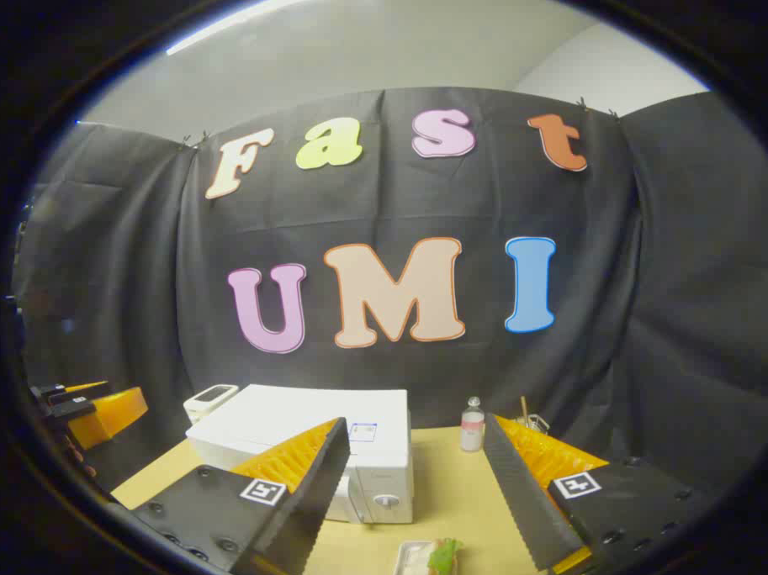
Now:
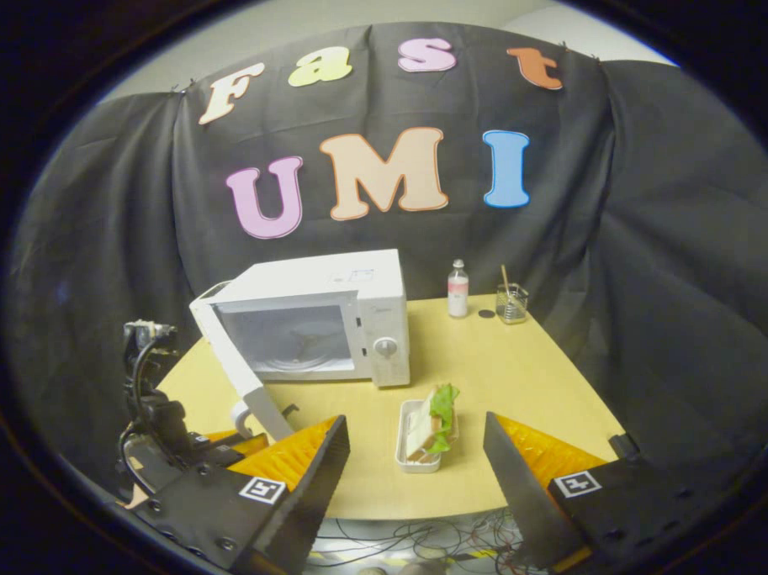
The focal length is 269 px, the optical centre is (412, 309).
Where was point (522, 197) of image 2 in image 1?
[547, 318]
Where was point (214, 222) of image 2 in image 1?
[215, 319]
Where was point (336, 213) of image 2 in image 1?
[340, 339]
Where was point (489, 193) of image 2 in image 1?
[511, 317]
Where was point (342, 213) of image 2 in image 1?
[348, 340]
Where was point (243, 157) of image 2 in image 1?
[246, 253]
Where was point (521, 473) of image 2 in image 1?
on the gripper
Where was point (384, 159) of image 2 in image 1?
[395, 278]
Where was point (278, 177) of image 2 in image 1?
[280, 287]
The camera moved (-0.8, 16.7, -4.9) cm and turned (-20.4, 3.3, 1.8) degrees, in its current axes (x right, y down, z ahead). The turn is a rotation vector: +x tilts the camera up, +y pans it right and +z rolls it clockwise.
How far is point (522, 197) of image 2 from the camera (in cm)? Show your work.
Same point in image 1: (547, 318)
Lens distortion: too large to triangulate
Depth ≈ 74.9 cm
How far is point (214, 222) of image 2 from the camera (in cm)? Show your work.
Same point in image 1: (215, 319)
Lens distortion: too large to triangulate
Depth ≈ 73.5 cm
